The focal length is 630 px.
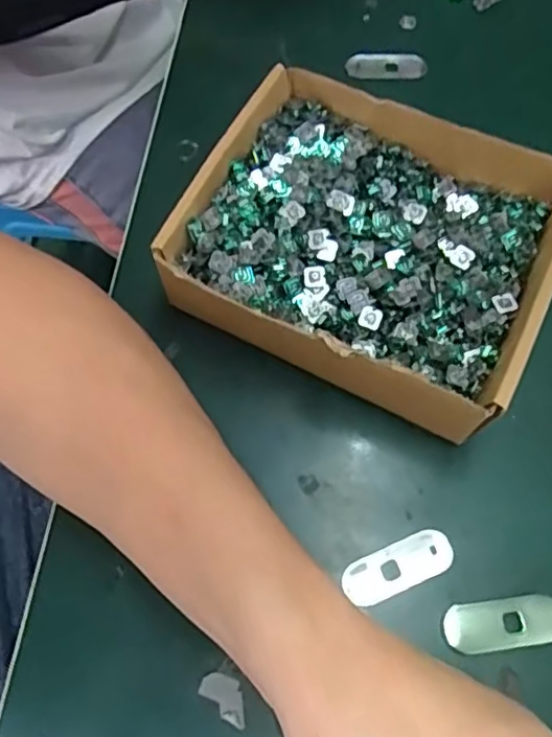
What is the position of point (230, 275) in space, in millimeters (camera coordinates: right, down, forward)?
(-21, -43, 288)

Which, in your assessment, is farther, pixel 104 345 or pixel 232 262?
pixel 232 262

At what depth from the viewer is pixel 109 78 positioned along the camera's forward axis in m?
0.570

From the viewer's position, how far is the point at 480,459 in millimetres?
297

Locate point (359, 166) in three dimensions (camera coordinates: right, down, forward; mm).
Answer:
(44, -106, 326)

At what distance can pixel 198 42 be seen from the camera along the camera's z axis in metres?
0.420

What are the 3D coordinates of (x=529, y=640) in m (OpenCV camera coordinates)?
(0.104, 0.111, 0.266)

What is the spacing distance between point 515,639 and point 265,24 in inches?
15.36

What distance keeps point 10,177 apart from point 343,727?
611 mm

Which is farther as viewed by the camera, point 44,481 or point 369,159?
point 369,159

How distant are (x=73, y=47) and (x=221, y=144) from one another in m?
0.342

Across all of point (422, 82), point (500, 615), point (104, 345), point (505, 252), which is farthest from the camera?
point (422, 82)

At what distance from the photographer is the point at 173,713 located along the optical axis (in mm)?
261

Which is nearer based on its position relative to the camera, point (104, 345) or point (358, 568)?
point (104, 345)

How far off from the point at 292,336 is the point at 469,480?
0.107 meters

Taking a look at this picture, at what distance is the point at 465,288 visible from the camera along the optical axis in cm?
30.2

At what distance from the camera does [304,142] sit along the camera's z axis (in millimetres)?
323

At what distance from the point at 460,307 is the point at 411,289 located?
0.082 feet

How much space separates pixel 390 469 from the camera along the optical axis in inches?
11.56

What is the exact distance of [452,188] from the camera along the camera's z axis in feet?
1.083

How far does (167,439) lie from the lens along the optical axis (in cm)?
22.7

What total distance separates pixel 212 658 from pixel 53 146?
0.508 metres

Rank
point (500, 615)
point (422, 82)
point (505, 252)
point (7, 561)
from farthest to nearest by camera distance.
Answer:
point (7, 561)
point (422, 82)
point (505, 252)
point (500, 615)
